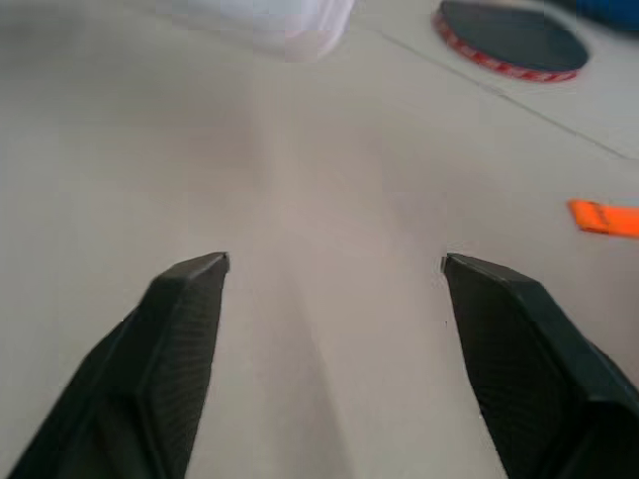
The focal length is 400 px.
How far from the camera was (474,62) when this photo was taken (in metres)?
0.324

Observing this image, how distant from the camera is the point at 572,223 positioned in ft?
0.761

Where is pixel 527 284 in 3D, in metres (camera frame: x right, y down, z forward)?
(0.037, 0.008, 0.071)

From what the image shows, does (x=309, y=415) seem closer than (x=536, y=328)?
No

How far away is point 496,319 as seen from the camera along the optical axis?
0.240 ft

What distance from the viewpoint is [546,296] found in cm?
6.8

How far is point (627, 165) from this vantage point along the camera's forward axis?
0.886ft

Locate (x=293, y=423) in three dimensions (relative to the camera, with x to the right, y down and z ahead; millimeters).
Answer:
(-9, 65, 139)

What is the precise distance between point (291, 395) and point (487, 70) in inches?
11.71

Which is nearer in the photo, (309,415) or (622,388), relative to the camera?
(622,388)

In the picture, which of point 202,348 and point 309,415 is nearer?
point 202,348

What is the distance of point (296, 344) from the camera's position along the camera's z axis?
156 mm

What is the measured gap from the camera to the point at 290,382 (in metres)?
0.147

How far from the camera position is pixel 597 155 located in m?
0.273

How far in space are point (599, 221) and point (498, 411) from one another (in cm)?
21.2

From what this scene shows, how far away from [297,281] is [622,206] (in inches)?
8.33

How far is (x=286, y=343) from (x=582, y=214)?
19.6 centimetres

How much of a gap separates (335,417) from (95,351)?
0.102 metres

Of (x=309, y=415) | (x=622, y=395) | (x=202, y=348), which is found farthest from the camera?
(x=309, y=415)

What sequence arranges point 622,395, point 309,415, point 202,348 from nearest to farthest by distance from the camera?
1. point 622,395
2. point 202,348
3. point 309,415

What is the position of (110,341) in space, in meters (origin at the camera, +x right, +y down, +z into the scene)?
(-0.032, 0.016, 0.061)

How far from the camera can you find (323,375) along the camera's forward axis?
0.492ft
